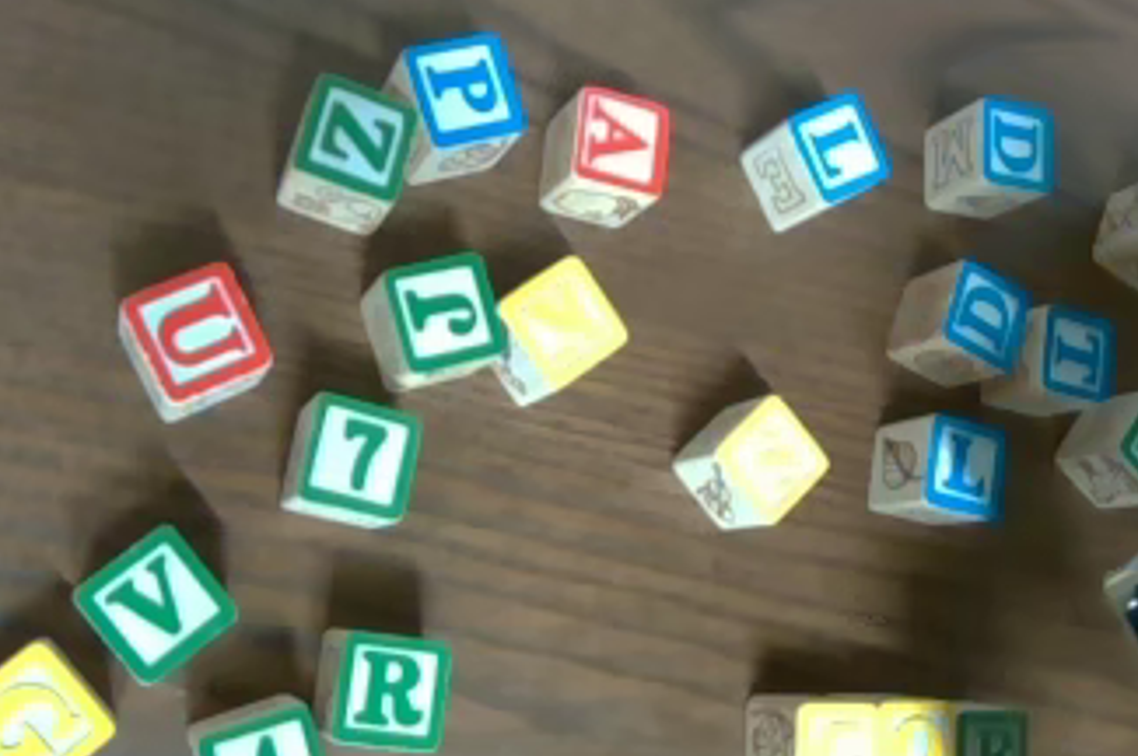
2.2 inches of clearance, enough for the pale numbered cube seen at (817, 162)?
Yes.
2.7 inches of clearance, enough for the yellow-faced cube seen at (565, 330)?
Yes.
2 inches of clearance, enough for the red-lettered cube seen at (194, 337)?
Yes.
